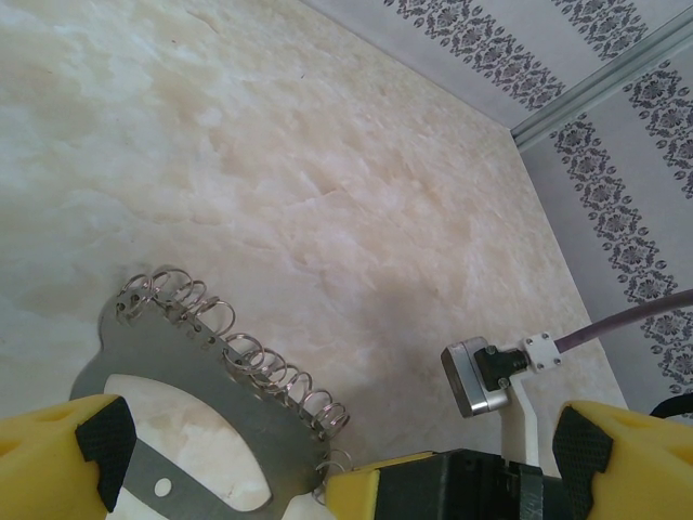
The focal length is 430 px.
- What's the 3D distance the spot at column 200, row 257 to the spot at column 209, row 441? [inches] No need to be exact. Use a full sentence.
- In the real scene, the spot at column 200, row 257 and the spot at column 209, row 441 are separated by 4 inches, point to point.
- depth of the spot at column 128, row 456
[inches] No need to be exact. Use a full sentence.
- The spot at column 128, row 456 sits 4 inches from the camera.
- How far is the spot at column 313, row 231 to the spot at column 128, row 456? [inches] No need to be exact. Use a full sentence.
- The distance separating the spot at column 313, row 231 and the spot at column 128, row 456 is roughly 10 inches.
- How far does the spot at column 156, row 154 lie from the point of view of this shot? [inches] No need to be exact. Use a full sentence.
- The spot at column 156, row 154 lies at roughly 11 inches from the camera.
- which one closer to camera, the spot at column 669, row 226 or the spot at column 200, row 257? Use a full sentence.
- Of the two, the spot at column 669, row 226 and the spot at column 200, row 257, the one nearest the camera is the spot at column 200, row 257.
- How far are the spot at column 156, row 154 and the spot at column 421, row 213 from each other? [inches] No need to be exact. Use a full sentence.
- From the spot at column 156, row 154 to the spot at column 421, row 213 it is 11 inches.
